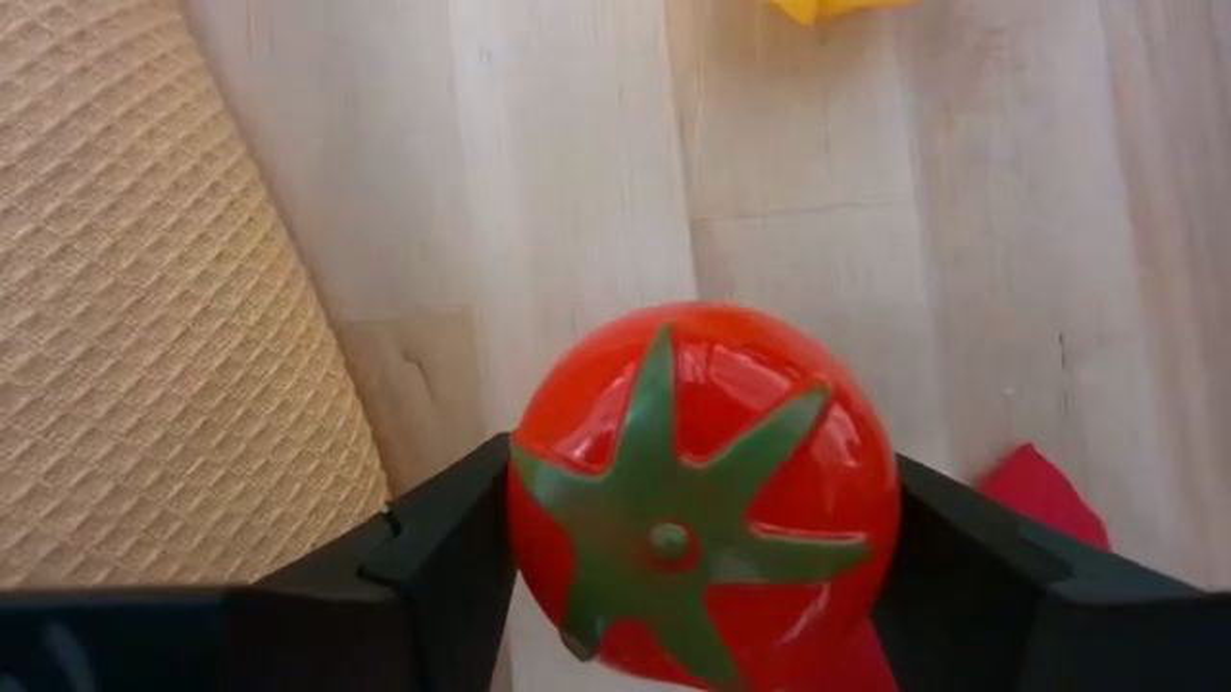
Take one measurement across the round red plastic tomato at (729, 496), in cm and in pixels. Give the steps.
Physical span: about 4.9 cm
Endpoints: (508, 496), (897, 496)
Span in the image = 897 - 508 = 389 px
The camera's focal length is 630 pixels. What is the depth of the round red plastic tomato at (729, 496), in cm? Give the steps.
Depth = focal length * physical span / span in the image = 630 * 4.9 / 389 = 7.9 cm
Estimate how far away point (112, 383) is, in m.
0.10
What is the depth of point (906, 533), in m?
0.08
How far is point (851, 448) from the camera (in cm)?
7.4
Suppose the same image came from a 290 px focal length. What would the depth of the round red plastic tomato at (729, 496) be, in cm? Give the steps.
Depth = focal length * physical span / span in the image = 290 * 4.9 / 389 = 3.7 cm
